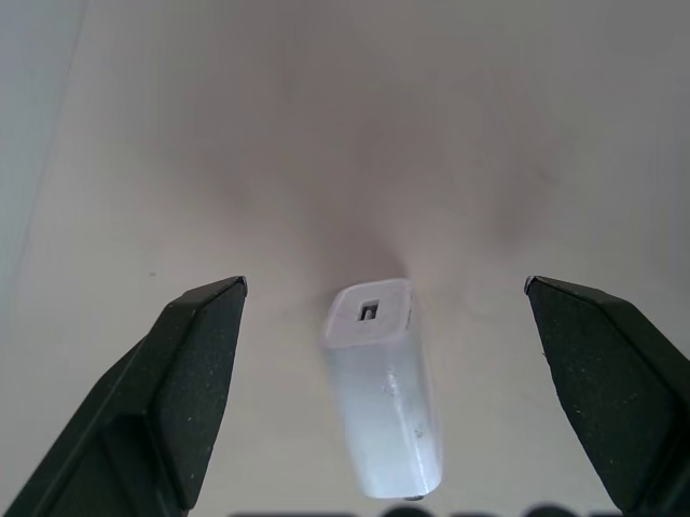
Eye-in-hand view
the charger at (383, 389) depth value (m) = 0.101
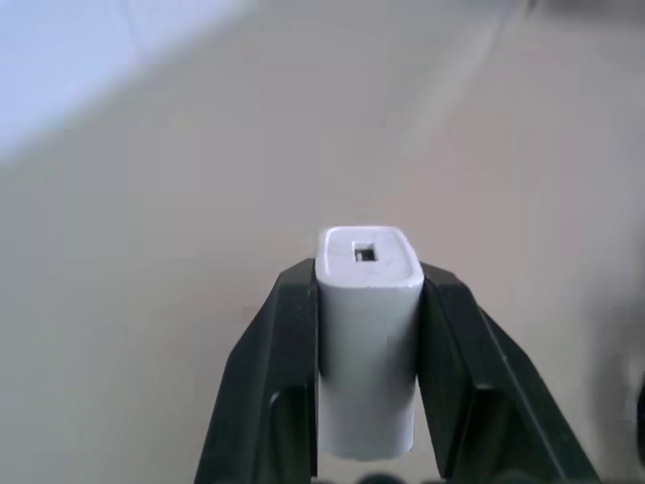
the white charger at (367, 334) depth value (m) = 0.078
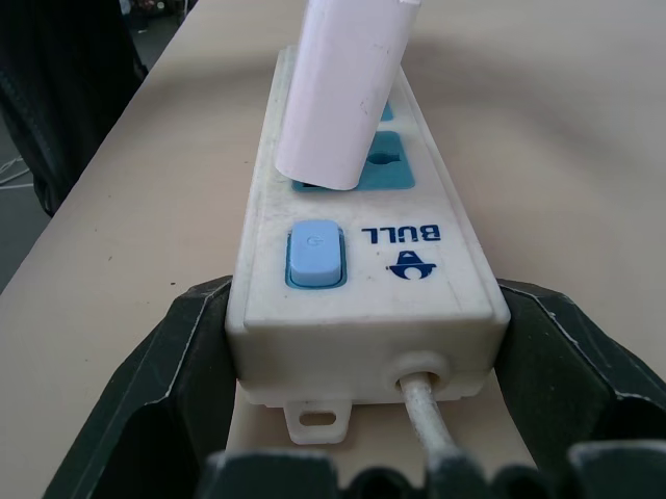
the surface at (658, 353) depth value (m) = 0.109
